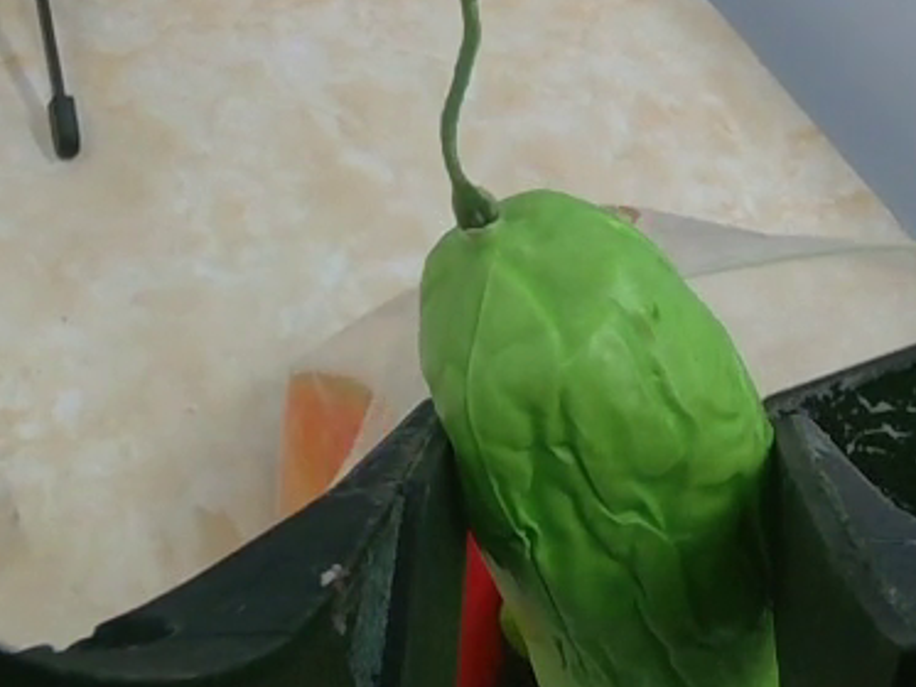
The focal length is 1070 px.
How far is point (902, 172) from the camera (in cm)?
67.7
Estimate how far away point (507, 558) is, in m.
0.13
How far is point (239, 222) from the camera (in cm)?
42.2
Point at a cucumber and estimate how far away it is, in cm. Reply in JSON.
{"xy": [602, 352], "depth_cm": 11.5}
